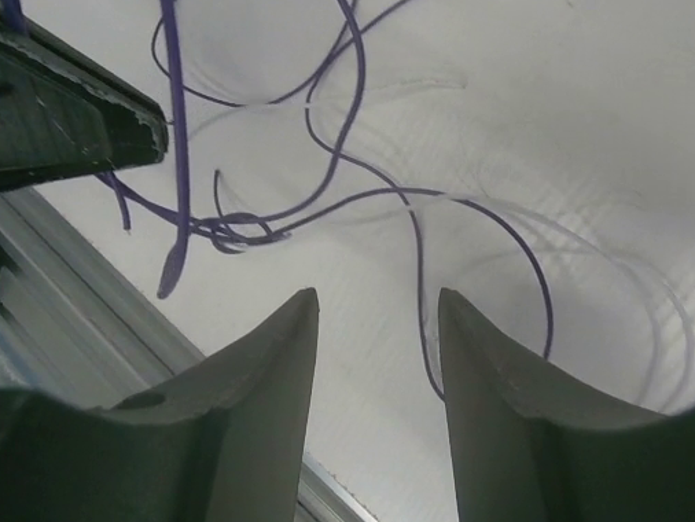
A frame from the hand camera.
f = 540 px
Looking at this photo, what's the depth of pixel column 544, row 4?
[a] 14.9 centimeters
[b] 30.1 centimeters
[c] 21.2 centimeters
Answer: c
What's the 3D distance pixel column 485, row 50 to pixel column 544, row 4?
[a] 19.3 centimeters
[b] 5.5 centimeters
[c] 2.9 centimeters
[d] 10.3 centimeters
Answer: c
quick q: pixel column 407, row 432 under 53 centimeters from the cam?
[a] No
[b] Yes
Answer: b
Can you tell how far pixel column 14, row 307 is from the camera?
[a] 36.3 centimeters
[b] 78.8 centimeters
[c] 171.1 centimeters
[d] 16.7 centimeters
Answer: a
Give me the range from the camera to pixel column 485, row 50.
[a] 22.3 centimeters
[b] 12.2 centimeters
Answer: a
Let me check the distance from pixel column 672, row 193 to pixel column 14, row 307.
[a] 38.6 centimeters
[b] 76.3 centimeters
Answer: a
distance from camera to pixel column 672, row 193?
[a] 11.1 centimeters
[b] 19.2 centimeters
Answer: b
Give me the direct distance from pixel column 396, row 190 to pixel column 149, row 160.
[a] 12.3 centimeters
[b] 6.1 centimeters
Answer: a
